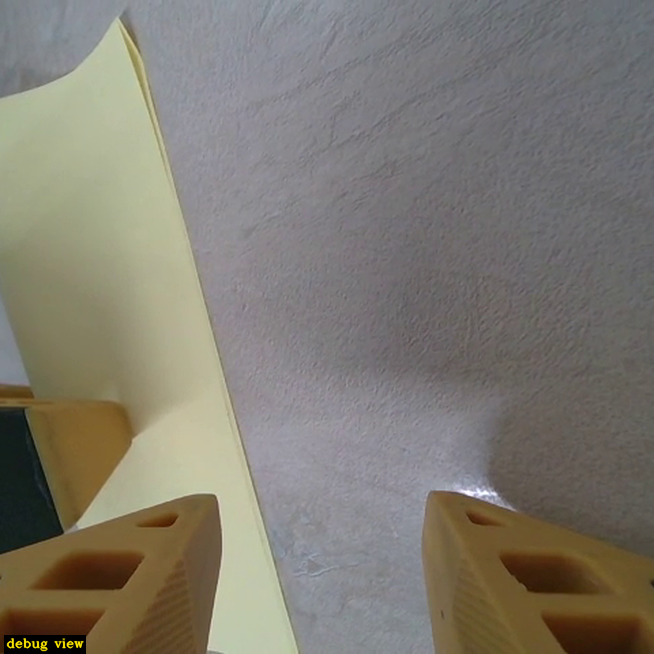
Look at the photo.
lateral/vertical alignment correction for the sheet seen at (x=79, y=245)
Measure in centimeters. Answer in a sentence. The in-plane displacement between the gripper axis and the sheet seen at (x=79, y=245) amounts to 8.5cm left and 1.4cm up.
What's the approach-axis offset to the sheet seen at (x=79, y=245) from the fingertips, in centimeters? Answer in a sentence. The forward distance from the fingertips along the gripper's pointing direction to the sheet seen at (x=79, y=245) is 10.7cm.
